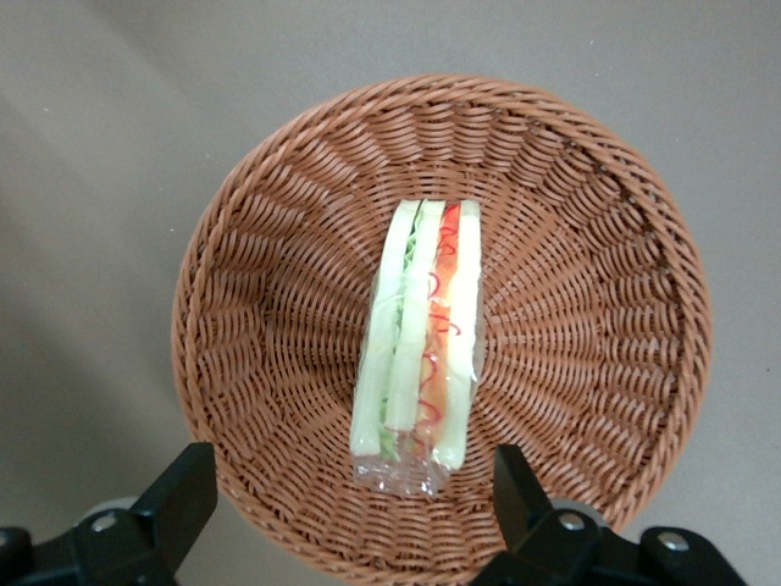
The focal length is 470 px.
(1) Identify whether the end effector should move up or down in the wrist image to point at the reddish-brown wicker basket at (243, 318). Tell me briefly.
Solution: I'd say up.
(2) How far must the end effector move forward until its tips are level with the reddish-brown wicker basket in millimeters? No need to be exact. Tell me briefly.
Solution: 133 millimeters in the pointing direction.
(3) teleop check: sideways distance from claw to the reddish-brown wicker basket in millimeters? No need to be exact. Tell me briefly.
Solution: Estimate: 80 millimeters left.
